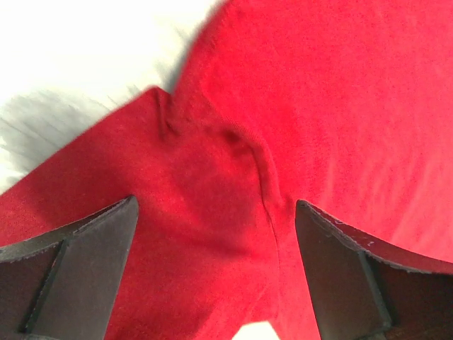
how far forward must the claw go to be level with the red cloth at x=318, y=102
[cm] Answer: About 7.5 cm.
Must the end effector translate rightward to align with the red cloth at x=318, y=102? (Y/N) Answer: Y.
